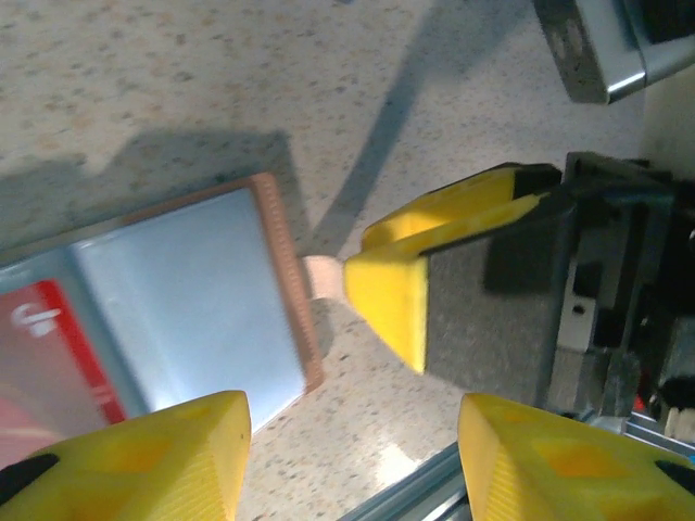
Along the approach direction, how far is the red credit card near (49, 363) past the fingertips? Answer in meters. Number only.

0.027

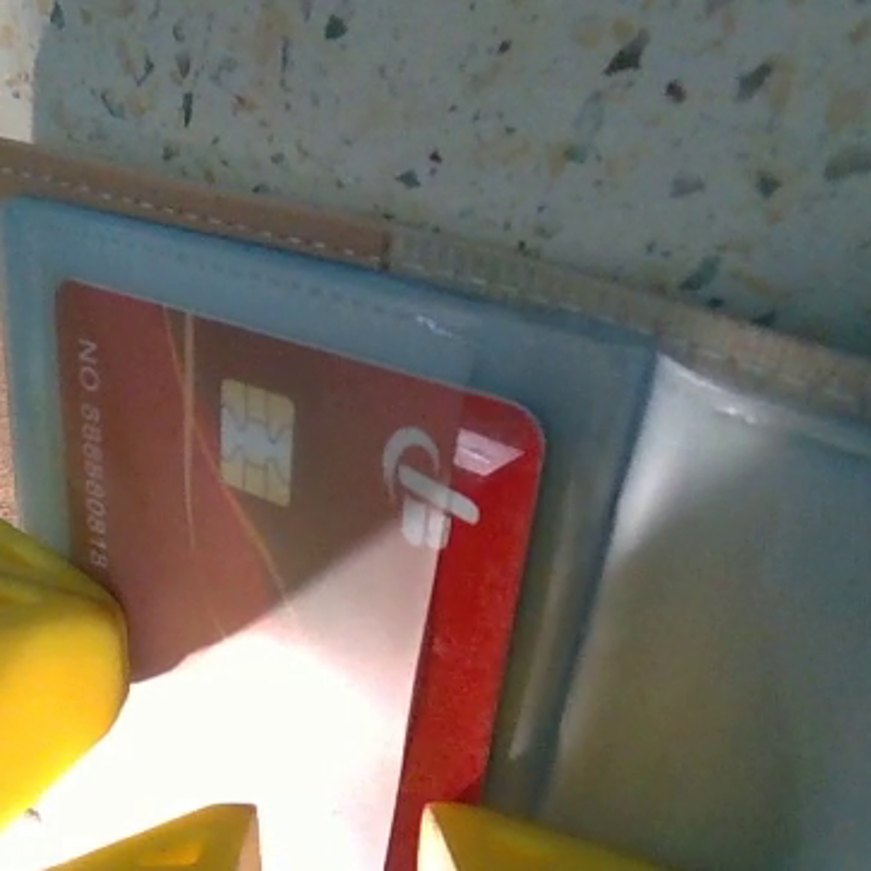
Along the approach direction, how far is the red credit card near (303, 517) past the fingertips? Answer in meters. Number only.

0.012

